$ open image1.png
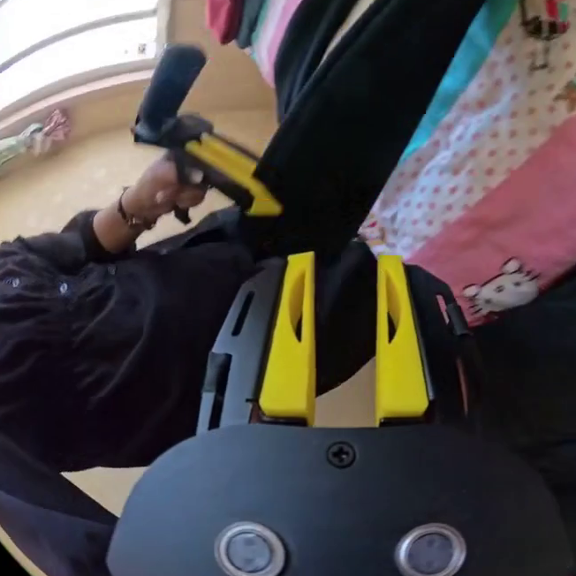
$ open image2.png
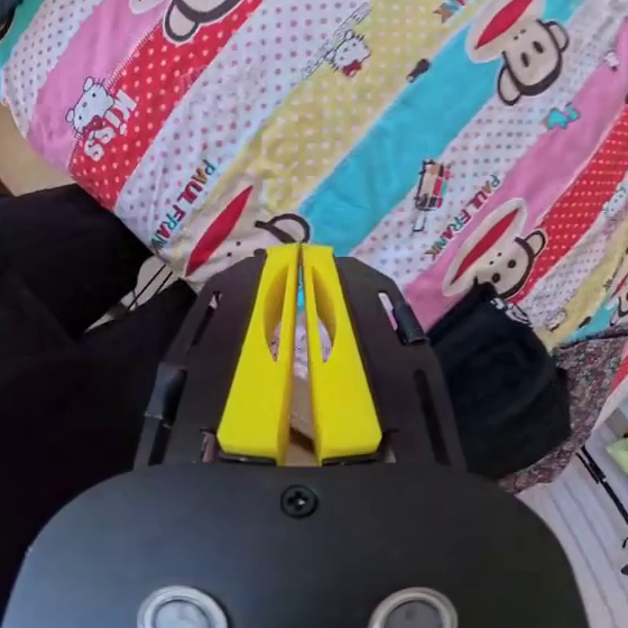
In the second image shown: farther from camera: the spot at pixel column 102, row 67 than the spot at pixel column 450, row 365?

nope

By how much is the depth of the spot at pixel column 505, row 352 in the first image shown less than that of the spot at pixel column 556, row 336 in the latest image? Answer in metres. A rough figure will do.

0.40 metres

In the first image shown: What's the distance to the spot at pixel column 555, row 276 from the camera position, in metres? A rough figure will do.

about 0.13 metres

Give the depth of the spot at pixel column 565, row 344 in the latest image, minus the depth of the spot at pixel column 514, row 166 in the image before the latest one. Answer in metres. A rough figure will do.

0.43 metres

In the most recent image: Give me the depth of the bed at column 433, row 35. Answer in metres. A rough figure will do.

about 0.28 metres

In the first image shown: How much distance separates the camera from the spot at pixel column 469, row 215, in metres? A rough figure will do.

about 0.19 metres

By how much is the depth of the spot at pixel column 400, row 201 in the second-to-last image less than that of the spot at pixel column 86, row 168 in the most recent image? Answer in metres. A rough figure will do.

0.07 metres

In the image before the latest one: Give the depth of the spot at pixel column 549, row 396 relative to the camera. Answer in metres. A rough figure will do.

about 0.12 metres

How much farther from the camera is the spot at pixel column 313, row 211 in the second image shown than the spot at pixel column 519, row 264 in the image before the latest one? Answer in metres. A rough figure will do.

0.24 metres

